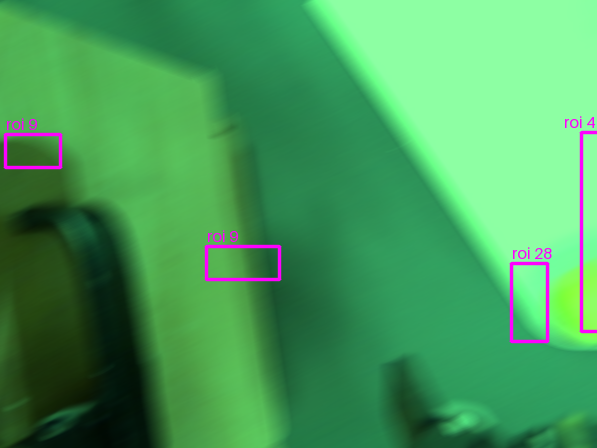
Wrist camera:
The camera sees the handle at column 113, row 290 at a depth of 0.111 m.
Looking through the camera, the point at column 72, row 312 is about 0.139 m away.
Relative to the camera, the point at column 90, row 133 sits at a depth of 0.160 m.
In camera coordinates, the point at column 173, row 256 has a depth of 0.188 m.
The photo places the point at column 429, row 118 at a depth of 0.324 m.
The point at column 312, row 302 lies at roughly 0.390 m from the camera.
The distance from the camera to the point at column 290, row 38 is 0.368 m.
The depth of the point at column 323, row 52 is 0.357 m.
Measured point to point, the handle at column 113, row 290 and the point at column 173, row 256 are 0.078 m apart.
